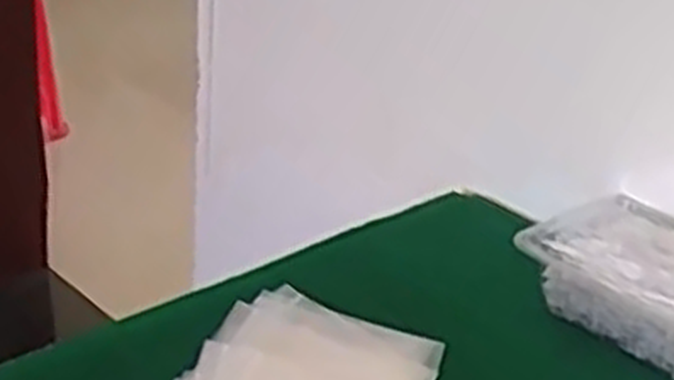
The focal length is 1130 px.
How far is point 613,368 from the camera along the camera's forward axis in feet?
2.386

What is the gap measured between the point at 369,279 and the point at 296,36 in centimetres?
35.3

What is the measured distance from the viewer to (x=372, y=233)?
86.9cm

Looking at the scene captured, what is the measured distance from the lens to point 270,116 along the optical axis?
1111 mm

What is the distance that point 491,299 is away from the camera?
2.615ft

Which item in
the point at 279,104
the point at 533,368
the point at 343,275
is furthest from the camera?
the point at 279,104

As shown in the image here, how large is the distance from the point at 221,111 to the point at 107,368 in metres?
0.532

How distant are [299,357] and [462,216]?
0.296 meters

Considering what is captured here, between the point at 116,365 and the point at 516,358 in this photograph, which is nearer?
the point at 116,365

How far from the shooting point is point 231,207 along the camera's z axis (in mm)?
1143

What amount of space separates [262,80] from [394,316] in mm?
416

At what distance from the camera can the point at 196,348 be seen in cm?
66.1

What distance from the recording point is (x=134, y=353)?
646mm

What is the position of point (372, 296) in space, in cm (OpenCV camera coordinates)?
(2.4, 7.3, 77.5)

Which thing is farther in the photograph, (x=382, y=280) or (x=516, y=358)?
(x=382, y=280)

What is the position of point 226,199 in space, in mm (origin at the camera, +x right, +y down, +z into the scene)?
(-112, 9, 1147)

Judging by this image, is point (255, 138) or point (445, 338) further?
point (255, 138)

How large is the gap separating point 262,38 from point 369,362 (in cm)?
49.6

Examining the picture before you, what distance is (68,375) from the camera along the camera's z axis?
63.4cm

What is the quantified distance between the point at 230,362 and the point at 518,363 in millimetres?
192

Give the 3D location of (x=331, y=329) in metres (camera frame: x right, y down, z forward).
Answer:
(-0.003, 0.087, 0.702)

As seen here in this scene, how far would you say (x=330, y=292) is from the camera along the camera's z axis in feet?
2.511

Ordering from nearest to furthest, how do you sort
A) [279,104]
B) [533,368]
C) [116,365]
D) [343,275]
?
[116,365]
[533,368]
[343,275]
[279,104]
